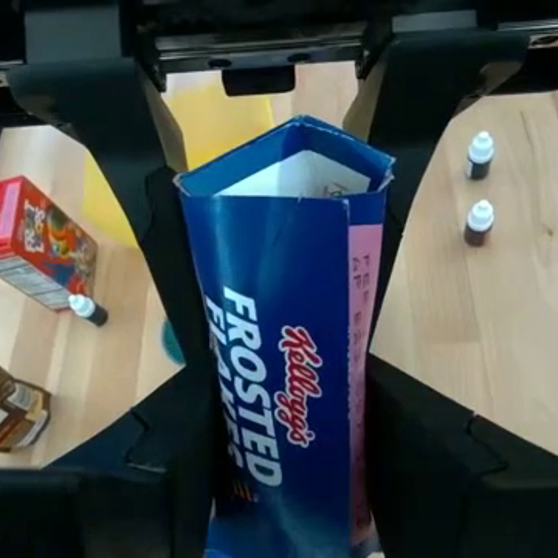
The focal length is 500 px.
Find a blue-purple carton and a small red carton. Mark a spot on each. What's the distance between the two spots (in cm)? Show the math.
Blue-purple carton: at (285, 200), depth: about 6.5 cm
Small red carton: at (31, 245), depth: about 41.5 cm
Offset in the image plane: about 17.8 cm
Depth offset = 41.5 - 6.5 = 35.0 cm
Total distance = sqrt(offset in the image plane^2 + depth offset^2) = sqrt(17.8^2 + 35.0^2) = 39.3 cm
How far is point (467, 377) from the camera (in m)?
0.366
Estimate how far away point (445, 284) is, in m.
0.400
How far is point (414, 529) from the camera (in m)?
0.072
